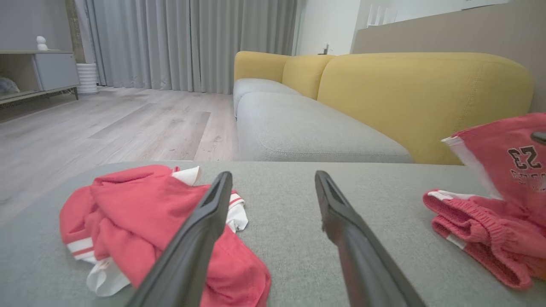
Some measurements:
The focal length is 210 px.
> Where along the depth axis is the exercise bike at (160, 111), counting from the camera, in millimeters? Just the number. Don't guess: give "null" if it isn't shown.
null
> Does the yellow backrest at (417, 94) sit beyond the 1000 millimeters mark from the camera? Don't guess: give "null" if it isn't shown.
no
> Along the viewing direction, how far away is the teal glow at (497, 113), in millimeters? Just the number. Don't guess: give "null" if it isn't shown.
null
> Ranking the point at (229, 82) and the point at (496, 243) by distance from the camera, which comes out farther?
point at (229, 82)
